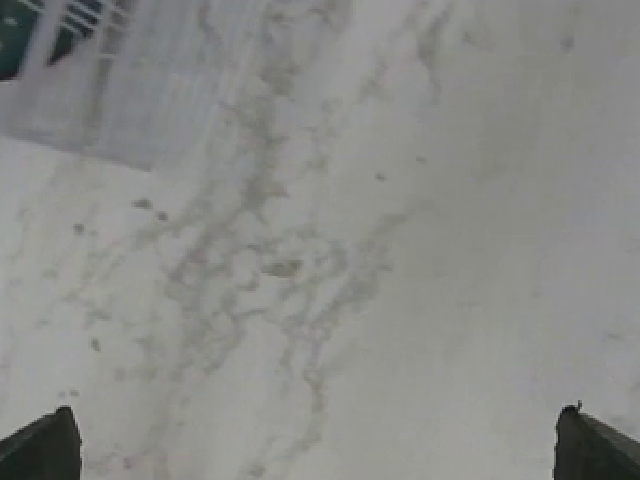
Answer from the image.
**Question:** What is the distance between the camera and the surface at (399, 106) in meters? Roughly is fine. Number only.
**Answer:** 0.43

**Question:** What is the distance between the camera and the surface at (636, 240) in meters? Roughly is fine. Number only.
**Answer:** 0.34

**Question:** What is the distance between the camera and the surface at (158, 474) in meters? Roughly is fine. Number only.
**Answer:** 0.46

**Question:** What is the distance between the camera and the surface at (143, 100) in meters? Roughly is fine. Number only.
**Answer:** 0.56

